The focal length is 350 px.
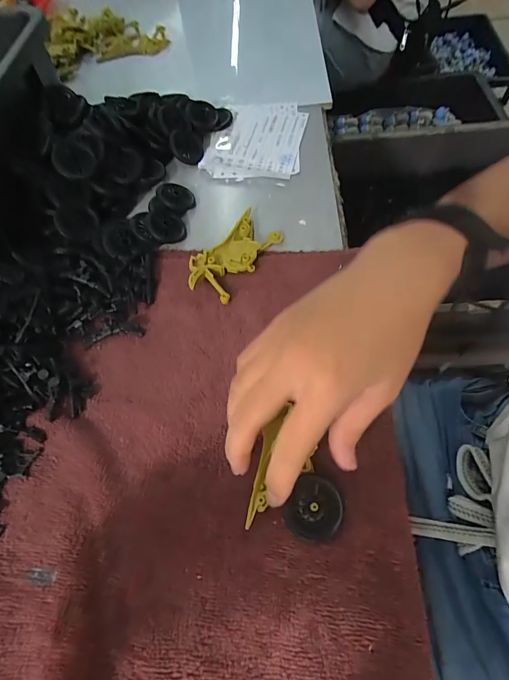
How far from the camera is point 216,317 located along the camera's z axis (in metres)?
0.30

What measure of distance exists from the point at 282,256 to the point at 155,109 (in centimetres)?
24.3

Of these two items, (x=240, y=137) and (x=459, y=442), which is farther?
(x=240, y=137)

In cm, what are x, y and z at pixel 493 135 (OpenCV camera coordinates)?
(40.9, -35.1, 60.7)

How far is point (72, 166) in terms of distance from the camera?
0.33m

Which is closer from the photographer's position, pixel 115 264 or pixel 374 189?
pixel 115 264

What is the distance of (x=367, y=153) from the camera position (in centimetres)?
62.3

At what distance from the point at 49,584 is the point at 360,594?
18.5 cm

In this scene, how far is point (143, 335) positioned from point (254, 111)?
1.058 feet

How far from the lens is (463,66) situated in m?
1.59

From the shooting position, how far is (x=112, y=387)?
10.88 inches

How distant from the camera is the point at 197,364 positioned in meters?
0.28

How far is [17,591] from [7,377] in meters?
0.14

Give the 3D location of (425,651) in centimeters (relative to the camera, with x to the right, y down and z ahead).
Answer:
(9.1, 16.5, 18.7)

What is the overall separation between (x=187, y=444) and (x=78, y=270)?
0.582 ft

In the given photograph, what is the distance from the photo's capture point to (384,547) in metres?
0.21

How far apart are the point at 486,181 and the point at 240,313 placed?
21.5cm

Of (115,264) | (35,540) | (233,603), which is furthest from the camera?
(115,264)

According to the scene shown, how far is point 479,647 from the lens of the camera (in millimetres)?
293

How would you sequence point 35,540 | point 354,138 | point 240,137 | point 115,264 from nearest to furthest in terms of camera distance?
point 35,540, point 115,264, point 240,137, point 354,138

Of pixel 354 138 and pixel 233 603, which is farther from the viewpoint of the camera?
pixel 354 138

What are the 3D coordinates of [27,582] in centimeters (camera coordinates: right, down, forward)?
(-14.1, 15.0, 21.9)

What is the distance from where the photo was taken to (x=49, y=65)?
15.87 inches
